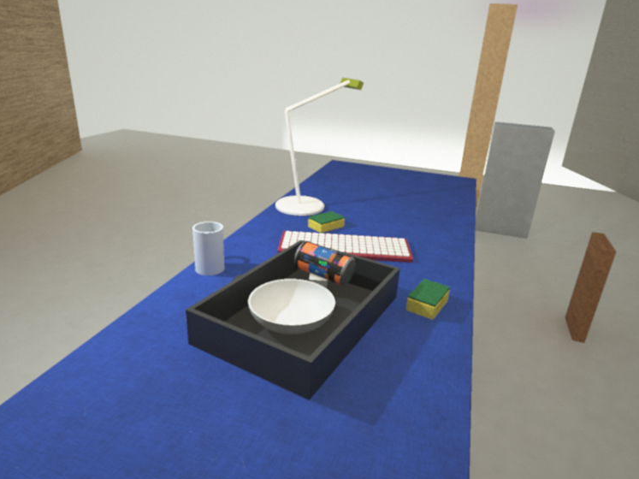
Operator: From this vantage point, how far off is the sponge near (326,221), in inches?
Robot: Approximately 53 inches.
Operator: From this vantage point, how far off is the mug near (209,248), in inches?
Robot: Approximately 41 inches.
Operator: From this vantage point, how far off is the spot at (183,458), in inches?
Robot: Approximately 24 inches.
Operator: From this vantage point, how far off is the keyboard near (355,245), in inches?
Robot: Approximately 48 inches.
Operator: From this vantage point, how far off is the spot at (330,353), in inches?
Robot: Approximately 29 inches.
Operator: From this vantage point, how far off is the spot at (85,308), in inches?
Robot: Approximately 91 inches.
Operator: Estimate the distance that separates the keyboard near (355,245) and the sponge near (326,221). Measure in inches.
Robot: I get 6 inches.
